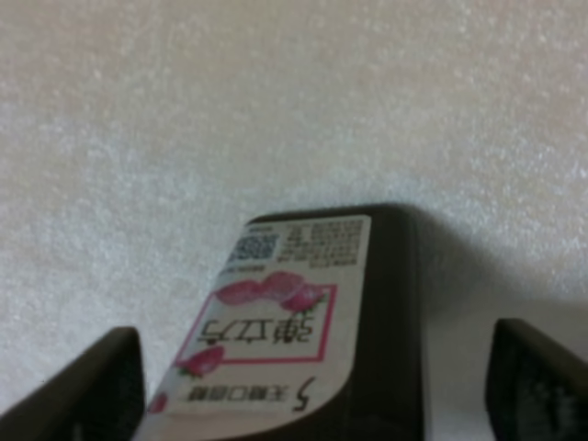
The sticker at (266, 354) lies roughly 1.4 in from the fingertips.
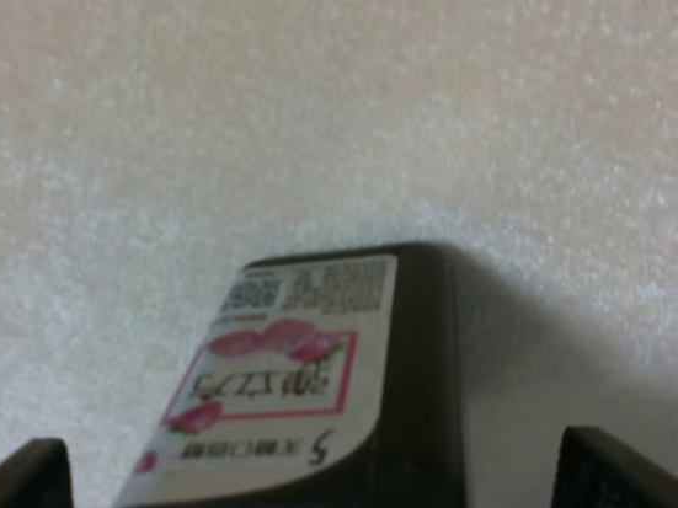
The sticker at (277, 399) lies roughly 1.1 in from the fingertips.
